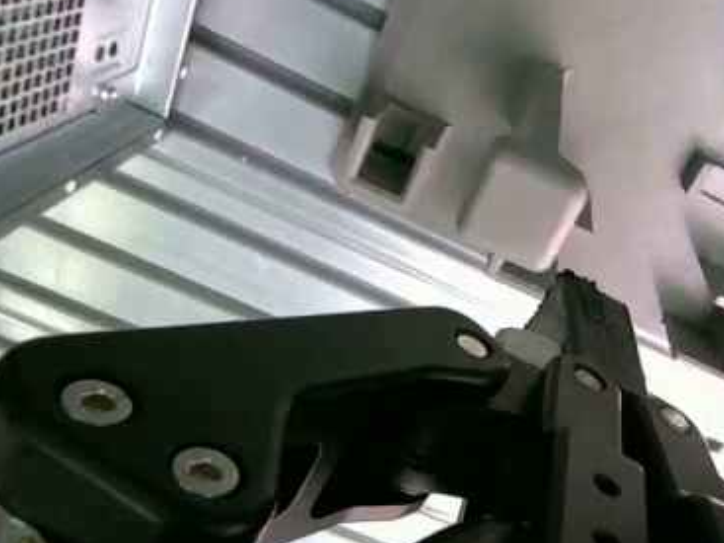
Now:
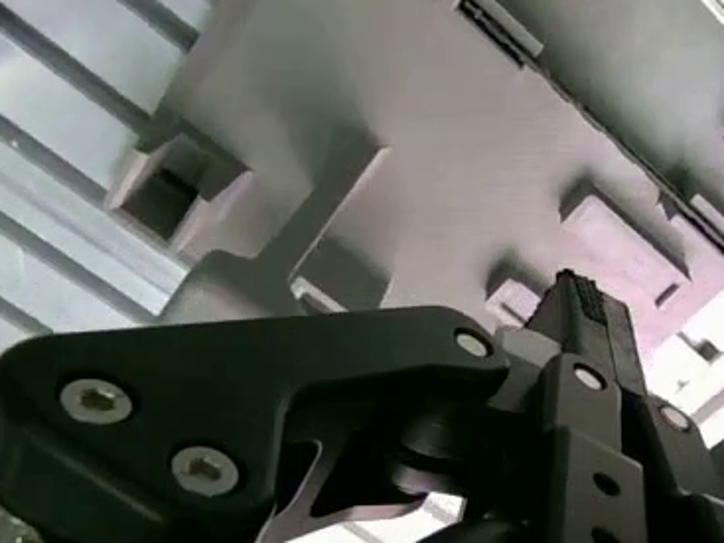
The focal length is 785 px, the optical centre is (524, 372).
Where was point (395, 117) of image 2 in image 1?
[573, 38]
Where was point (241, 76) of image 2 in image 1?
[430, 38]
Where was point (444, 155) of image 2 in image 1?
[623, 61]
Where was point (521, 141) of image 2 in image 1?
[693, 28]
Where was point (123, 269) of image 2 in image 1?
[349, 252]
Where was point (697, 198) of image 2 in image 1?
out of view
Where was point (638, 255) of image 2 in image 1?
out of view
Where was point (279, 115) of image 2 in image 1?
[468, 66]
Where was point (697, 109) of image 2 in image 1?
out of view
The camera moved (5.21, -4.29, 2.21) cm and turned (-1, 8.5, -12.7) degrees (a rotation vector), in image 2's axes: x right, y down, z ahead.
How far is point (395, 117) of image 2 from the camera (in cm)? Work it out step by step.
Same point in image 1: (573, 38)
Lens distortion: small
Without the rotation = (573, 38) rotated by (1, -8.5, 12.7) degrees = (531, 30)
Parallax in x = 531 - 395 = 136 px
Pixels from centre = 531 - 524 = 7 px
Depth = (focal length · move right - pixels from centre · move ahead) / parallax = (785 · 5.21 - 7 · 2.21) / 136 = (4089.85 - 15.47) / 136 = 4074.38 / 136 = 30.0 cm
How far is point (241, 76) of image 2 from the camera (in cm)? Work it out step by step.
Same point in image 1: (430, 38)
Lens distortion: small
Without the rotation = (430, 38) rotated by (1, -8.5, 12.7) degrees = (389, -12)
Parallax in x = 389 - 241 = 148 px
Pixels from centre = 389 - 524 = -135 px
Depth = (focal length · move right - pixels from centre · move ahead) / parallax = (785 · 5.21 - (-135) · 2.21) / 148 = (4089.85 - (-298.35)) / 148 = 4388.2 / 148 = 29.6 cm
